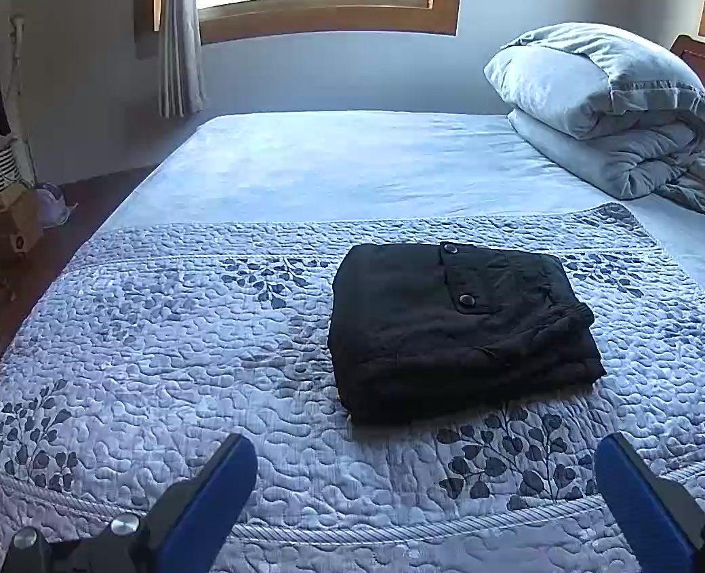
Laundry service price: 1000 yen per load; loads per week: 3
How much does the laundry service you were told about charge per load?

The laundry service charges 1000 yen per load.

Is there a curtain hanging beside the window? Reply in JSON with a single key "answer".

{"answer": "yes"}

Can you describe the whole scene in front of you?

I'm looking at a bed with a patterned quilted cover, and a folded black garment is lying on it. Folded bedding is piled at the far right, and there's a window with a curtain in the wall behind. My two gripper fingers show at the bottom of the view.

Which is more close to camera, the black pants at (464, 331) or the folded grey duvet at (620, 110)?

The black pants is closer to the camera.

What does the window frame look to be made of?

The window frame looks to be made of wood.

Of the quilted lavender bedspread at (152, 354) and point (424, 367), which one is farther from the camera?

The quilted lavender bedspread at (152, 354) is farther.

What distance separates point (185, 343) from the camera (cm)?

I'd estimate 55.6 centimetres.

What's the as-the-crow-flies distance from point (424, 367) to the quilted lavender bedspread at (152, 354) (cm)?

Just about 37.8 centimetres.

